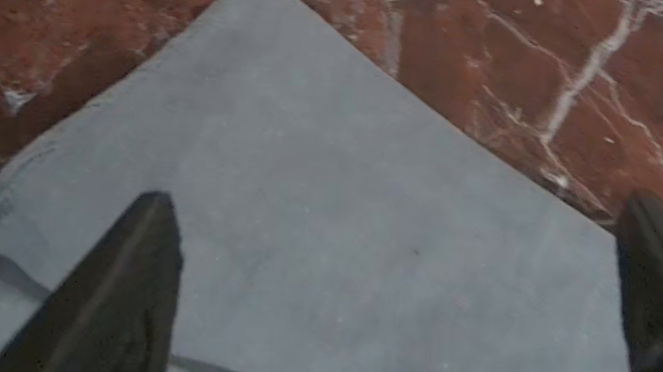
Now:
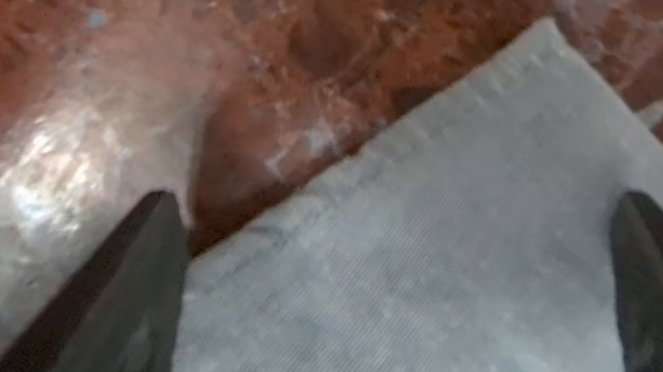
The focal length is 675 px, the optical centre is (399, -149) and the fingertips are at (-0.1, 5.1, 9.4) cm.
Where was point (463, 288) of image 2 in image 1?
[236, 67]
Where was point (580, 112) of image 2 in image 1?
out of view
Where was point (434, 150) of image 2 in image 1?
[216, 19]
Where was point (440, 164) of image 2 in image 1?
[220, 24]
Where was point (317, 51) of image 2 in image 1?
out of view
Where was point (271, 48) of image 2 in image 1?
[135, 0]
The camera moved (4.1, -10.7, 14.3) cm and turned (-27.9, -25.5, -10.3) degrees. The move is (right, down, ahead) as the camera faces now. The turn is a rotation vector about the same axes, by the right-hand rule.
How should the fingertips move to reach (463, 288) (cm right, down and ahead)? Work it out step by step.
Match in image 1: (236, 67)
Lens distortion: small
Without the rotation = (236, 67) rotated by (27.9, 25.5, 10.3) degrees = (541, -278)
Parallax in y = -278 - 288 = -566 px
Pixels from centre = -278 - (-149) = -129 px
Depth = (focal length · move down - pixels from centre · move ahead) / parallax = (675 · (-10.7) - (-129) · 14.3) / (-566) = (-7222.5 - (-1844.7)) / (-566) = -5377.8 / (-566) = 9.5 cm
Right of the camera ≈ 0.9 cm
Down from the camera ≈ 5.8 cm
Offset = (right, down, depth) - fingertips = (0.9, 5.8, 9.5) - (-0.1, 5.1, 9.4) = (1.0, 0.7, 0.1) cm
If I closed now, would that point be between the fingertips? yes
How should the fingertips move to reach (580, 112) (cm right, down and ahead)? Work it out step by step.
Match in image 1: out of view, so can't triangulate
Estimated depth ≈ 9.9 cm
Right of the camera ≈ 2.7 cm
Down from the camera ≈ 3.6 cm
Offset = (right, down, depth) - fingertips = (2.7, 3.6, 9.9) - (-0.1, 5.1, 9.4) = (2.8, -1.5, 0.5) cm
If I closed now, would that point be between the fingertips? maybe
